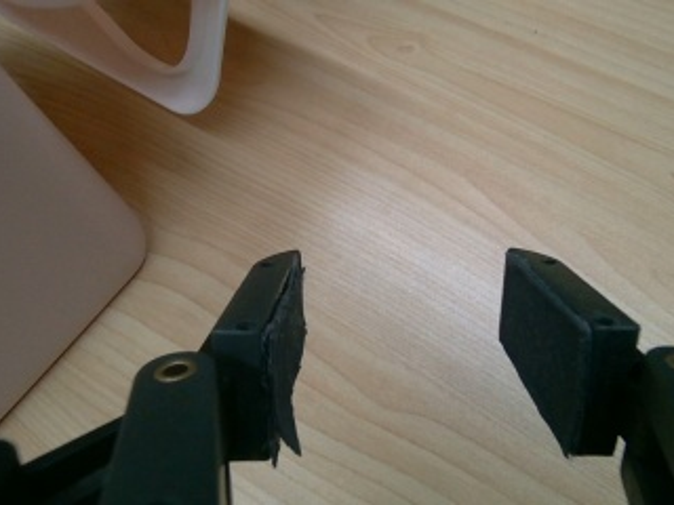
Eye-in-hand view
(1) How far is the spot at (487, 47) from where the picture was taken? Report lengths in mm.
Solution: 259 mm, roughly.
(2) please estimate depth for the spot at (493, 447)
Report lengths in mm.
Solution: 172 mm, roughly.
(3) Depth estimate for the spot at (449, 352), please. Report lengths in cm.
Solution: That's 18.9 cm.
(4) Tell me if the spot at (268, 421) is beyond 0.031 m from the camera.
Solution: yes
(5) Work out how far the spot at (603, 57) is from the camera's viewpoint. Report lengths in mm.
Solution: About 248 mm.
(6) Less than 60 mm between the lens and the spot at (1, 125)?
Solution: no
